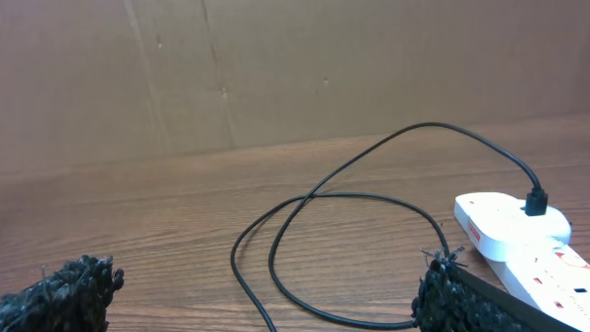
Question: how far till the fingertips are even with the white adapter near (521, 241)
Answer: 13.9cm

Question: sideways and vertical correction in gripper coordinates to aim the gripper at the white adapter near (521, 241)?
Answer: 20.5cm right, 10.1cm down

